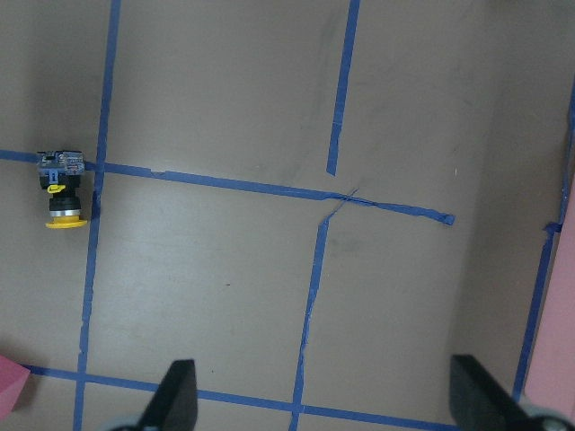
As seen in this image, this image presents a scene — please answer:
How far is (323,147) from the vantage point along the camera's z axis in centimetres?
43.5

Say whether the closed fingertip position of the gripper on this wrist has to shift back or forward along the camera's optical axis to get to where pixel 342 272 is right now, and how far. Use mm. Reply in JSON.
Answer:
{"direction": "forward", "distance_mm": 286}

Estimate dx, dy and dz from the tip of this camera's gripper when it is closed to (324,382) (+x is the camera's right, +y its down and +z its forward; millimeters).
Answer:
(27, 123, 296)

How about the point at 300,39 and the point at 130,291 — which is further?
the point at 130,291

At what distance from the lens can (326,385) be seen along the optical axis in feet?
1.499

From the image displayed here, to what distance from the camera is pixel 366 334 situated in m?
0.451

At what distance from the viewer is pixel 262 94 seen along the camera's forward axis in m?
0.431

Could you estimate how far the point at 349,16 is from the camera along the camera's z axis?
422 millimetres

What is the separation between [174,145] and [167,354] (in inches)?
8.96

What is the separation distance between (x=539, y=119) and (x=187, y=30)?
0.374 meters

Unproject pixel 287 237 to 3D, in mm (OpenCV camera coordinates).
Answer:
(-1, 22, 444)

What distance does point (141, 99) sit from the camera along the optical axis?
434 millimetres

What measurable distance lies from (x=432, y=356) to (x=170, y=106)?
387mm

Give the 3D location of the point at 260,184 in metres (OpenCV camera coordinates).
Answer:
(-0.030, -0.034, 0.440)

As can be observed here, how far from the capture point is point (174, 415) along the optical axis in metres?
0.119

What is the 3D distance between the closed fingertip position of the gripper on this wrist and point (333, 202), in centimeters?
29.1

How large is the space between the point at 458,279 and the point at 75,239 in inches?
16.30

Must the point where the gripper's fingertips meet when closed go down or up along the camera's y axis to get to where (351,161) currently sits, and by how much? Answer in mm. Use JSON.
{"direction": "up", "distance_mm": 116}

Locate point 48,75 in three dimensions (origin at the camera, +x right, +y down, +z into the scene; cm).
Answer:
(-25.1, -14.8, 43.5)

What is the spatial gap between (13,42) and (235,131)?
251mm

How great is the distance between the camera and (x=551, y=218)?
437mm

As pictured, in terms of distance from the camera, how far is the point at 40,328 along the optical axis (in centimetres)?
45.9

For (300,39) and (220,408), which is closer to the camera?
(300,39)

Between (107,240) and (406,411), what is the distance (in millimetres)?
376
